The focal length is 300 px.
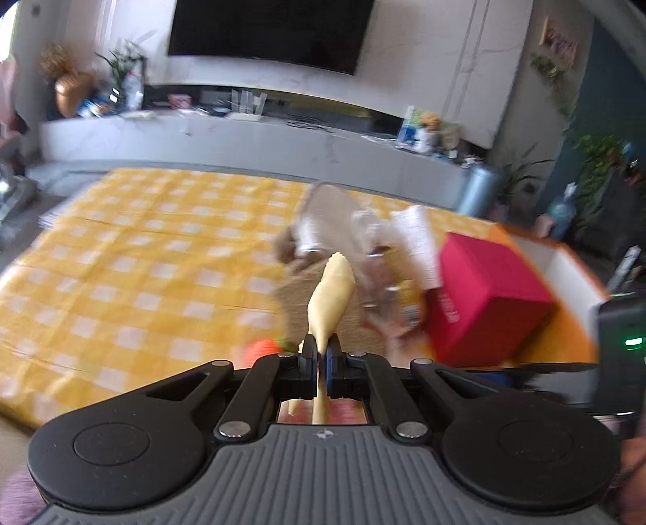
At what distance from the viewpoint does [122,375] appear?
226 mm

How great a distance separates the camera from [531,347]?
32.5 cm

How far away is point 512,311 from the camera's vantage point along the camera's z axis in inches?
10.89

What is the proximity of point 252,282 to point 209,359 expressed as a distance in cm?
12.6

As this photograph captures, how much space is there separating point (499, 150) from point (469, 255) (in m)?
2.270

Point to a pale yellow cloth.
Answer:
(331,294)

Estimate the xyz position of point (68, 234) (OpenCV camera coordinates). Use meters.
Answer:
(-0.417, -0.058, 0.353)

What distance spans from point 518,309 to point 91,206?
68.0 cm

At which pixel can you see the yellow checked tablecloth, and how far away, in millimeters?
(141,250), 370 millimeters

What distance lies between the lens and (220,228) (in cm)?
45.2

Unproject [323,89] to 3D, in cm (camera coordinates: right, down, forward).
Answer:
(-1.2, -116.0, 169.5)

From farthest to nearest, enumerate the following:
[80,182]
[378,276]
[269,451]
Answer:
[80,182]
[378,276]
[269,451]

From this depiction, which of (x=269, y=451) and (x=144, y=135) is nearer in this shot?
(x=269, y=451)

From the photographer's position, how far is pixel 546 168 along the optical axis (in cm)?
205.5

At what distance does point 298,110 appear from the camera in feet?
5.819

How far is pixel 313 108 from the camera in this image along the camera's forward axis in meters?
1.777

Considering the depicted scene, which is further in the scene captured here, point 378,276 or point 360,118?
point 360,118

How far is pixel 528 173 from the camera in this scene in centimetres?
208.9

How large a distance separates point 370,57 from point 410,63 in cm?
26.7
